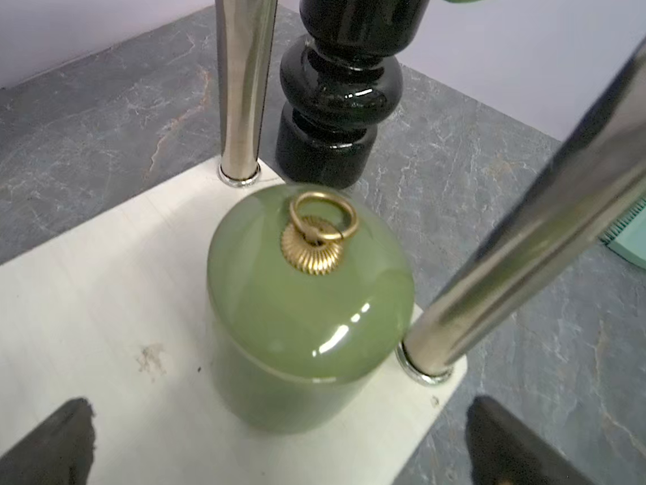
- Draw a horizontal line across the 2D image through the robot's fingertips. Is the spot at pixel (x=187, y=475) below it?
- Yes.
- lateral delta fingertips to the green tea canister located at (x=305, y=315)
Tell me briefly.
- It's 1.0 cm to the right.
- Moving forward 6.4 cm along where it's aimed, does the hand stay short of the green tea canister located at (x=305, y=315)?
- no
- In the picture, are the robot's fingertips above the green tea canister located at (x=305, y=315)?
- No.
